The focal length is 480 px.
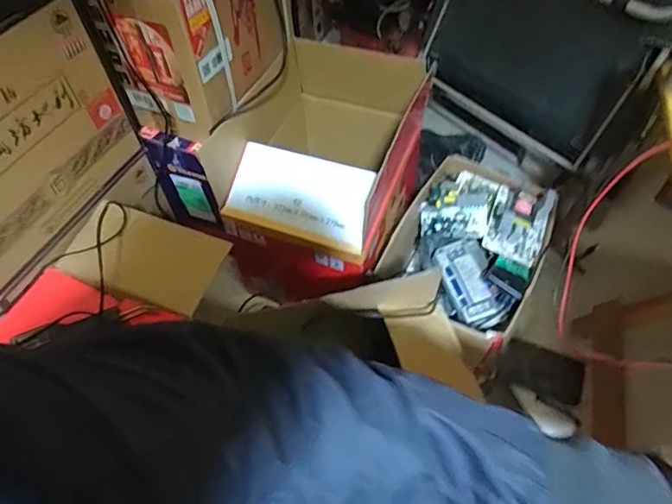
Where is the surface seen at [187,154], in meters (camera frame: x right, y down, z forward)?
(-0.286, -0.189, 0.928)

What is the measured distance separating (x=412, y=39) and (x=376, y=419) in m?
1.236

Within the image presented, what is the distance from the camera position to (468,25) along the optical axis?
1.085 meters

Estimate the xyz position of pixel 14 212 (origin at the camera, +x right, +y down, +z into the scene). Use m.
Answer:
(-0.487, -0.059, 0.726)

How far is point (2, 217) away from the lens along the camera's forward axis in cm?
71.0

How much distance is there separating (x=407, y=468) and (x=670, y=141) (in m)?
0.521

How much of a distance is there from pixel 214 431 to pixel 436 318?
489mm

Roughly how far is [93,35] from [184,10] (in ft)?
0.644

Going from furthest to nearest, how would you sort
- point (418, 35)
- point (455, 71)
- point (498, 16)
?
point (418, 35) → point (455, 71) → point (498, 16)

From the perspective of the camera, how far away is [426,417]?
0.282m

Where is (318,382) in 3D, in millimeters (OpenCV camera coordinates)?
(-10, 72, 265)

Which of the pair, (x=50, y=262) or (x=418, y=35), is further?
(x=418, y=35)

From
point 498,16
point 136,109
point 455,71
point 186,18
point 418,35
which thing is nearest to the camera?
point 186,18

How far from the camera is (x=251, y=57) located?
915 millimetres

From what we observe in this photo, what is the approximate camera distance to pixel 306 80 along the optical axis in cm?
102.3

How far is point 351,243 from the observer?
2.695 ft

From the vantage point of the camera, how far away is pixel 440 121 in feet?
4.369

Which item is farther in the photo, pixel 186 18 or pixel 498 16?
pixel 498 16

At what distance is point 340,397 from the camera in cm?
27.5

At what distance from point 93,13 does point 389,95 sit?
0.557 metres

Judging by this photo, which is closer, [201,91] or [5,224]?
[5,224]

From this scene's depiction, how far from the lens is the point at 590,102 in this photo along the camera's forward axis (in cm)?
98.5

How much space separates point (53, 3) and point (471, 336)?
80.0 centimetres
